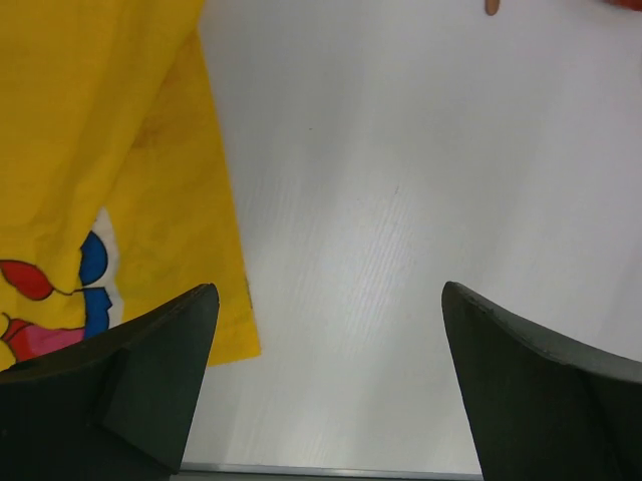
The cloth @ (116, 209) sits 19.9 cm from the gripper's fingertips.
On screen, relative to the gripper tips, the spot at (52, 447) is lower.
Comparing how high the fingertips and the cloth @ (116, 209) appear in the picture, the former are lower.
